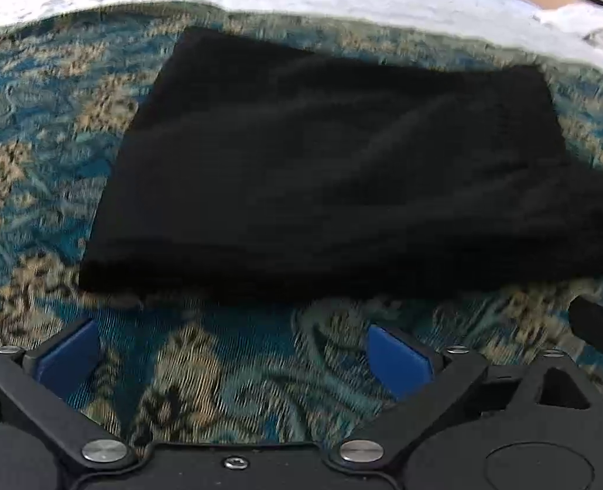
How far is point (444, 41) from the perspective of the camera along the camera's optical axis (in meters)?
0.583

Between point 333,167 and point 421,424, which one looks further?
point 333,167

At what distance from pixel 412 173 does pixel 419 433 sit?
182 mm

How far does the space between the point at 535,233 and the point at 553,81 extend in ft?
1.517

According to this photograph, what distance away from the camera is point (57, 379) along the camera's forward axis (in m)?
0.098

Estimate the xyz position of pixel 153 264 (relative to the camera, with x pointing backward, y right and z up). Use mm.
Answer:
(-159, -56, -8)

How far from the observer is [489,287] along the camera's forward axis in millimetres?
200

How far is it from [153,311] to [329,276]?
2.82 inches

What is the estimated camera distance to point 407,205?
0.674 ft

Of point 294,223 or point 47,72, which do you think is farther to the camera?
point 47,72

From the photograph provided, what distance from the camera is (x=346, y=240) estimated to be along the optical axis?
0.593 feet

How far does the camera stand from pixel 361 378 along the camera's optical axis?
156 millimetres

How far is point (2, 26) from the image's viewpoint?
0.501m

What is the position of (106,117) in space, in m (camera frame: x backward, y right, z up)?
(-0.285, -0.140, 0.092)

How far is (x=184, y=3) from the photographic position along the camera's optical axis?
1.674 feet

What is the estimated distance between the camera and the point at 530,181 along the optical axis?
9.48 inches

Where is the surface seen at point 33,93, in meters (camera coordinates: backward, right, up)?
(-0.311, -0.230, 0.131)

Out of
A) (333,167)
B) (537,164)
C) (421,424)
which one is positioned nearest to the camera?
(421,424)

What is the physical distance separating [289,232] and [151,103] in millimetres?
143

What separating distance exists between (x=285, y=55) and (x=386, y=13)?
18.96 inches

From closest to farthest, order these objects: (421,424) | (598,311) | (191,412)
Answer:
(421,424) → (191,412) → (598,311)

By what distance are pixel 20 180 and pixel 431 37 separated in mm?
594

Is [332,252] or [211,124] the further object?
[211,124]
